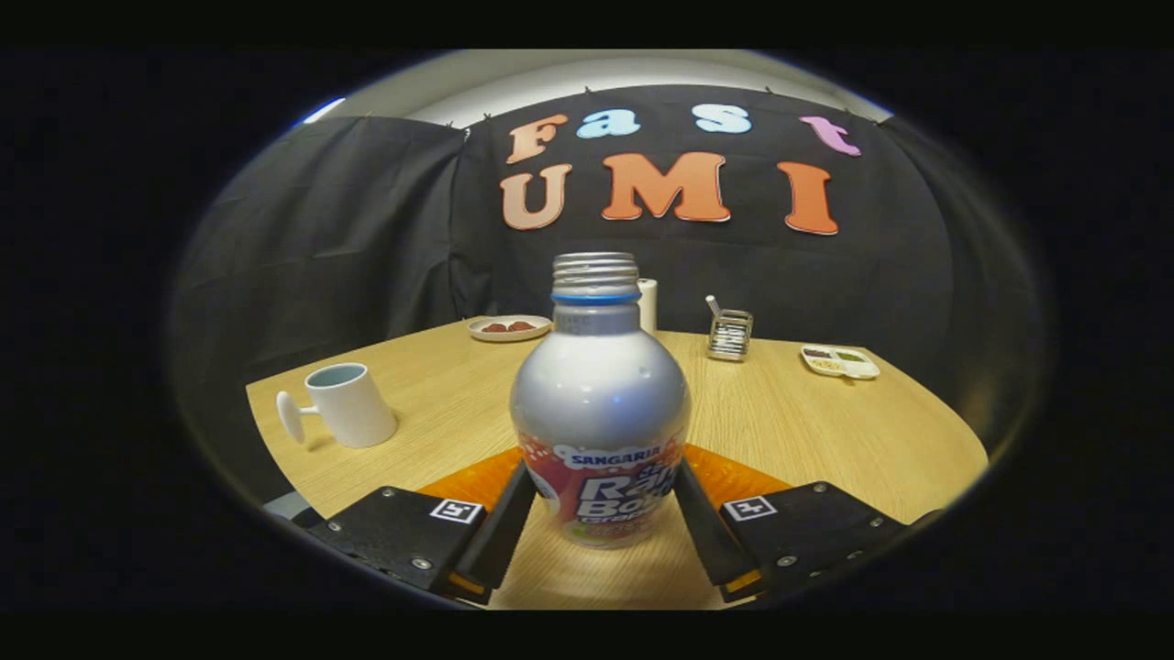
Width-wise, the silver bottle at (598,403) comes in at 2.4 inches.
From where the picture was taken, the wooden table at (807,431) is about 11.2 inches away.
The divided white dish at (839,360) is at a depth of 17.5 inches.
